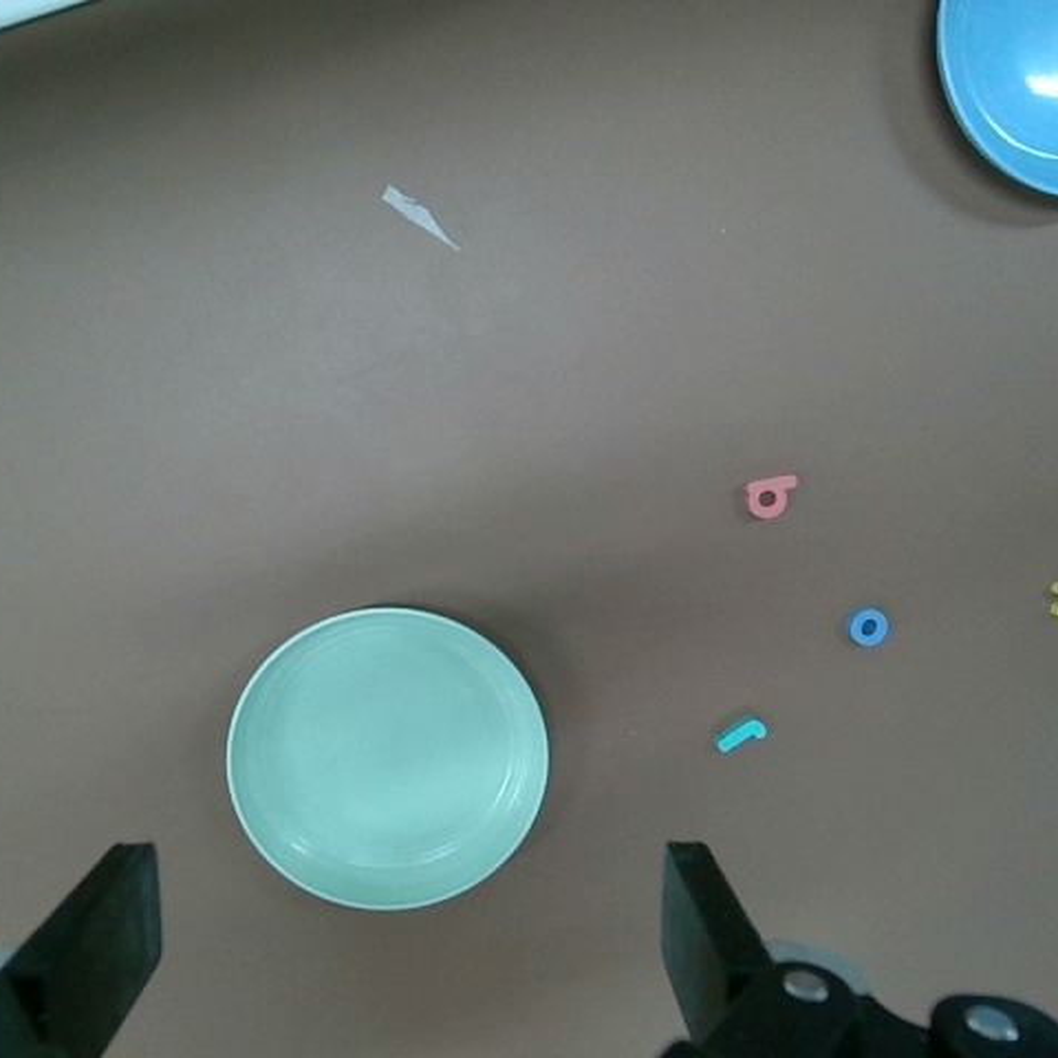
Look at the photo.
Find the true width of the green plate at (389,743).
A. 104 millimeters B. 196 millimeters
B.

Now find how far the green plate at (389,743) is from the blue plate at (1056,82).
A. 572 millimeters B. 1126 millimeters C. 2218 millimeters D. 291 millimeters
A.

